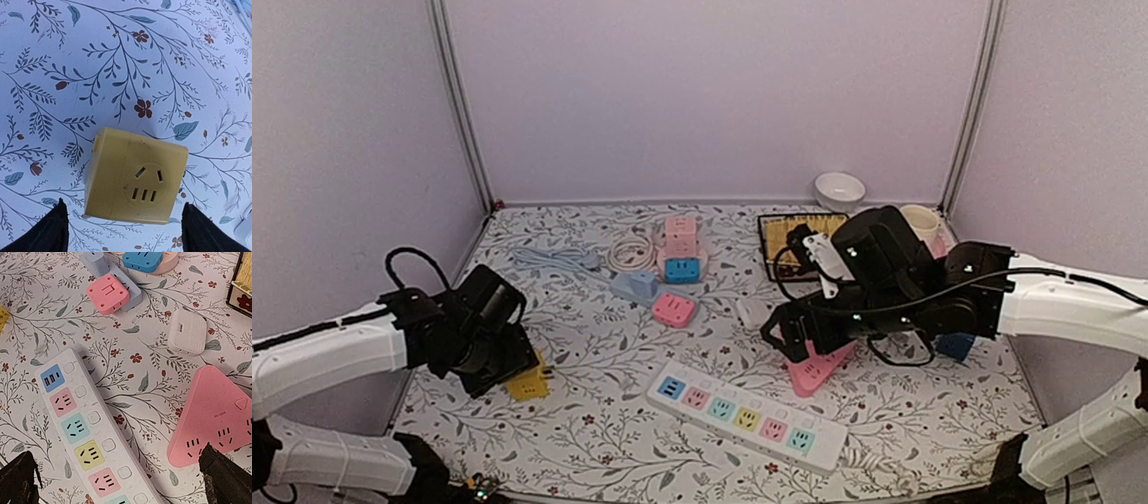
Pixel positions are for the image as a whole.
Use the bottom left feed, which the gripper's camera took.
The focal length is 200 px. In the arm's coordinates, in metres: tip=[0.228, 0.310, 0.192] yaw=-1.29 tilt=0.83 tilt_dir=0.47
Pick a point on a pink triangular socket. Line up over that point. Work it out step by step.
Pink triangular socket: pixel (218, 424)
Where the gripper would land: (145, 445)
Offset right in the image ~ 0.095 m
Offset up in the image ~ 0.017 m
Image right, in the arm's axes = (cos(yaw), sin(yaw)) = (cos(-1.29), sin(-1.29)) = (0.277, -0.961)
Image up, in the arm's axes = (-sin(yaw), cos(yaw)) = (0.961, 0.277)
Move = offset right * image right + offset up * image up = 0.095 * (0.277, -0.961) + 0.017 * (0.961, 0.277) = (0.043, -0.087) m
Target = tip + move = (0.228, 0.310) + (0.043, -0.087) = (0.271, 0.223) m
Length of the move = sqrt(0.043**2 + (-0.087)**2) = 0.097 m
Lined up before the move (within 0.02 m)? 0.097 >= 0.02, so no
